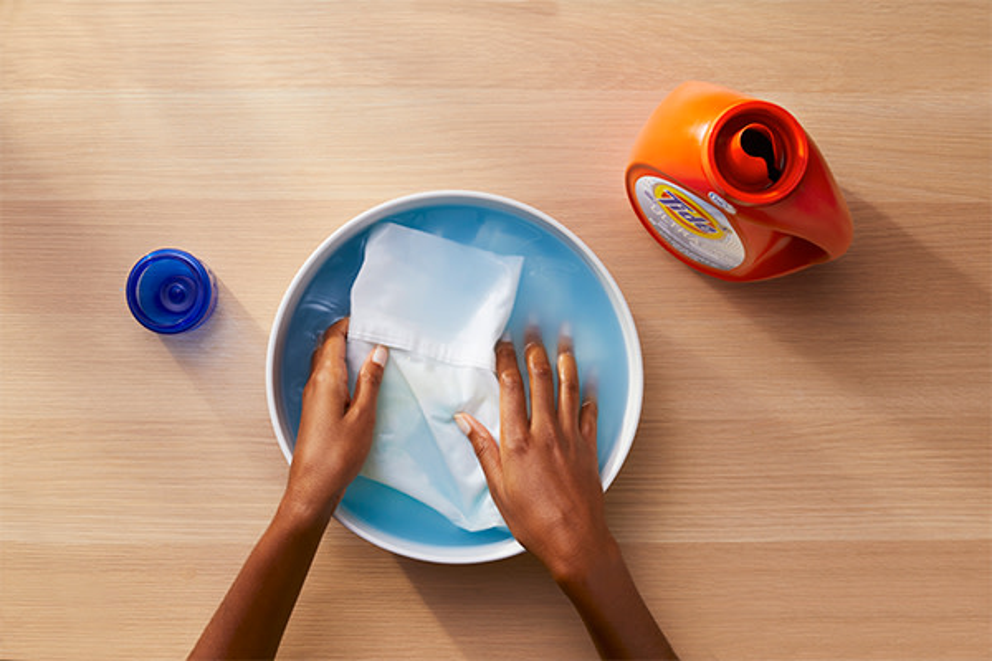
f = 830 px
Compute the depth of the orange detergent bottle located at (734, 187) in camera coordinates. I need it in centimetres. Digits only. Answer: 57.5
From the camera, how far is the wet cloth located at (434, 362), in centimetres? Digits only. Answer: 69.3
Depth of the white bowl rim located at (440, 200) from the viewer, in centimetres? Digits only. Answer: 66.2
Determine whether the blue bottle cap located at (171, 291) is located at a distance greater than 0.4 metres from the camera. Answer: yes
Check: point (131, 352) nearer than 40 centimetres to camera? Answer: no
